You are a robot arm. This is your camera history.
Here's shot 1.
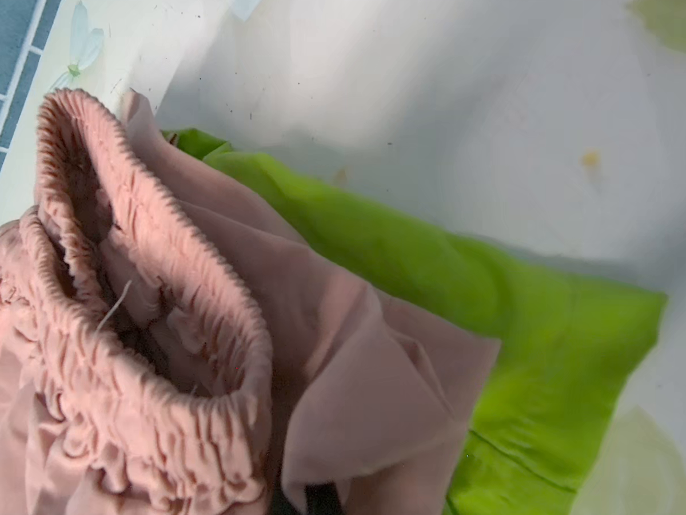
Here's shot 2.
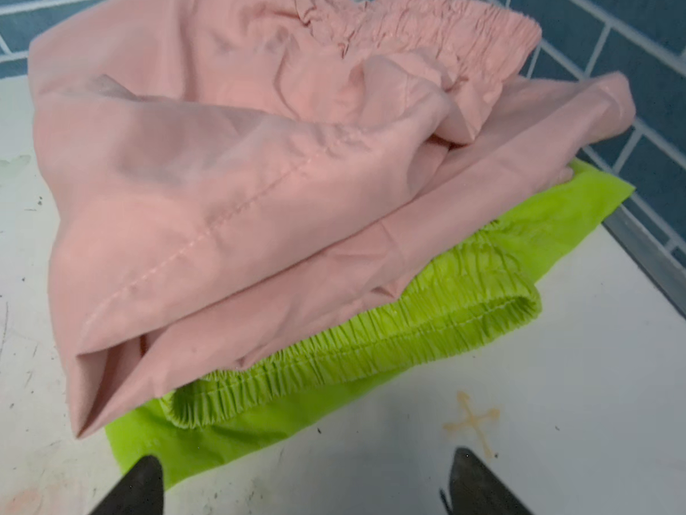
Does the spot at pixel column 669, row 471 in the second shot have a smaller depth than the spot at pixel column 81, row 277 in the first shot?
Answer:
no
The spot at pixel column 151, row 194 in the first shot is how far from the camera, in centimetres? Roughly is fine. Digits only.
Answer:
12
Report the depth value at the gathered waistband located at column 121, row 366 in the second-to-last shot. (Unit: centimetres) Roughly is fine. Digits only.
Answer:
10
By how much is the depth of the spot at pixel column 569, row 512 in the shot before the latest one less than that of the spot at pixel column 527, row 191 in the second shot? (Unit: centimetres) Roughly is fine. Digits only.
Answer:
4
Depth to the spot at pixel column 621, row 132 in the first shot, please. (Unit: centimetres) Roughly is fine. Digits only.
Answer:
13
